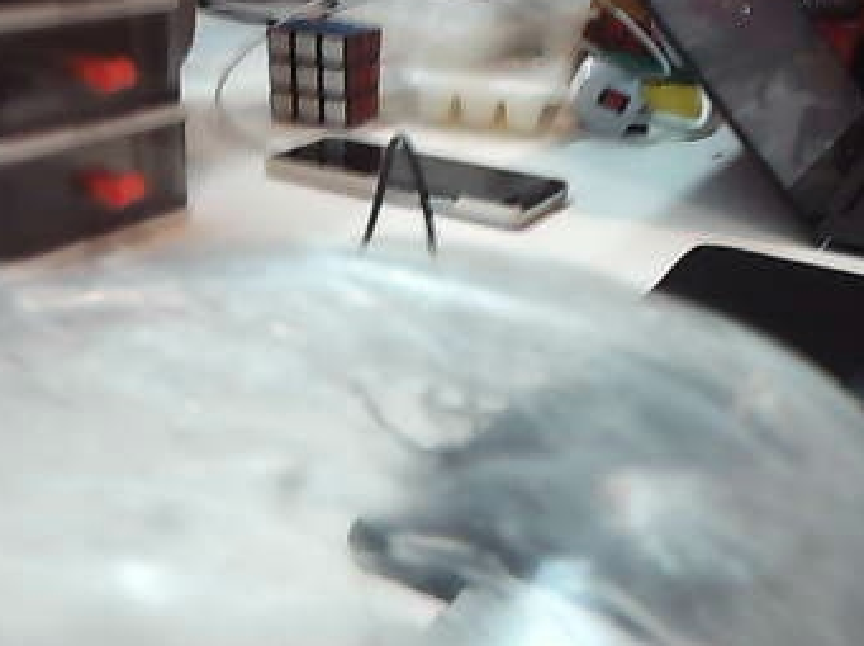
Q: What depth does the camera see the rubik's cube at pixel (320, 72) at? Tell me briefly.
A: 760 mm.
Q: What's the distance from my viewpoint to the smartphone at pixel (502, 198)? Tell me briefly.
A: Somewhere near 632 mm.
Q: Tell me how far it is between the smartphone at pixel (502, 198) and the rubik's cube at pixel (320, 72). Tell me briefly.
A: 212 mm
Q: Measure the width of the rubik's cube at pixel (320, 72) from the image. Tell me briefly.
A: 71 mm or so.
